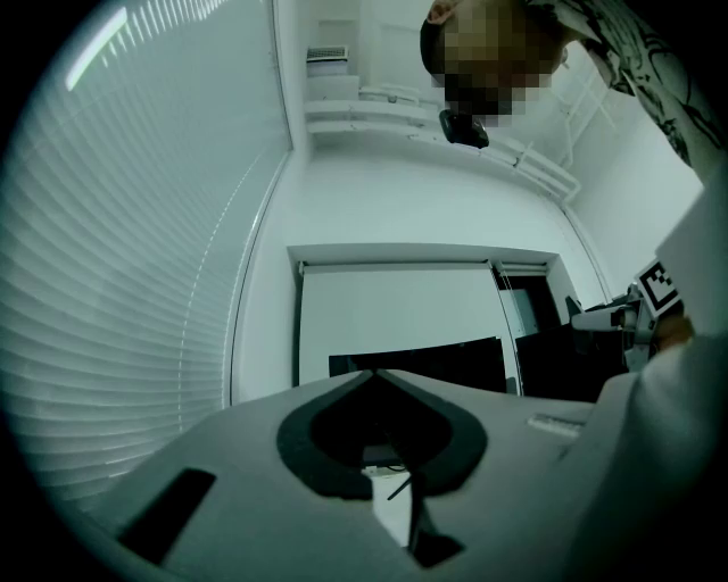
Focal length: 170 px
[request] what's the real distance the point at (379, 273) to the point at (238, 364)
[reply] approx. 78.3 centimeters
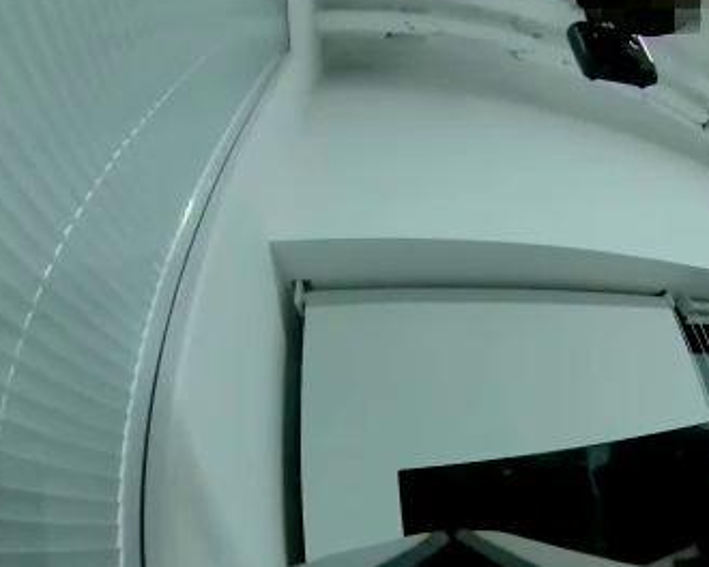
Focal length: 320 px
[request] what's the real distance the point at (168, 323) to the point at (181, 400)
[reply] approx. 9.5 centimeters
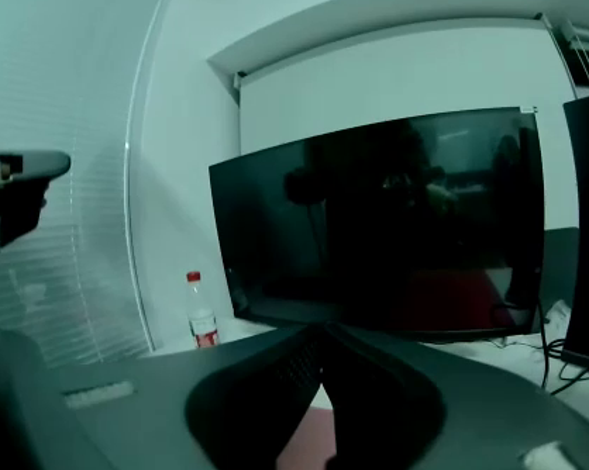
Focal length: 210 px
[request] what's the real distance the point at (293, 90) to the point at (172, 263)
[reply] approx. 72.2 centimeters
